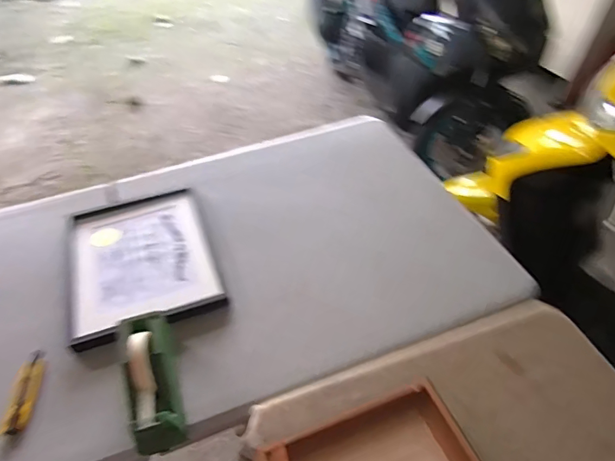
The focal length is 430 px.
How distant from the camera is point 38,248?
1.183m

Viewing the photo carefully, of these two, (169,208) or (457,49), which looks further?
(457,49)

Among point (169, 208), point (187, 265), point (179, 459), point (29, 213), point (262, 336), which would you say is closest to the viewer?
point (262, 336)

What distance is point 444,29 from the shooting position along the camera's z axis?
1901 mm

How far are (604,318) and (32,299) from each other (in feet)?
6.219

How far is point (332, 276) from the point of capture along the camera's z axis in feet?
2.944

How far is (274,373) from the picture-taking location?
80.0 cm

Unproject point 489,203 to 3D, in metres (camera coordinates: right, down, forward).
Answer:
(0.588, -0.085, 1.402)

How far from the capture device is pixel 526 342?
77.7 centimetres

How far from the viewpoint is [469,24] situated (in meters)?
1.803

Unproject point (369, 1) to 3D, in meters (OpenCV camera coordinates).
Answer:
(0.340, -1.268, 2.405)

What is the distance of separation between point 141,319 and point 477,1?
1.771 meters

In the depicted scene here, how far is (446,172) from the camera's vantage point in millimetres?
2205

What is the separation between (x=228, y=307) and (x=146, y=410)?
27.4 cm

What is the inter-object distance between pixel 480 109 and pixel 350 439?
1.728 metres

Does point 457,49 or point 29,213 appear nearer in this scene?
point 29,213

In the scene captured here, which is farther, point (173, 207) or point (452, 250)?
point (173, 207)

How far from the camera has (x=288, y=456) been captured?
23.93 inches

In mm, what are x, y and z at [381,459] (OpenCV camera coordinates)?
(110, 340, 631)

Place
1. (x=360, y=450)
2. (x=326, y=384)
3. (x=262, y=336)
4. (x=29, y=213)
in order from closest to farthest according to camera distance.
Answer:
(x=360, y=450) < (x=326, y=384) < (x=262, y=336) < (x=29, y=213)

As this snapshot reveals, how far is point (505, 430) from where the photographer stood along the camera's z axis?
0.709 meters

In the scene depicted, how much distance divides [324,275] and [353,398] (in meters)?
0.273

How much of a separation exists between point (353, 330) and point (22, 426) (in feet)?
1.999
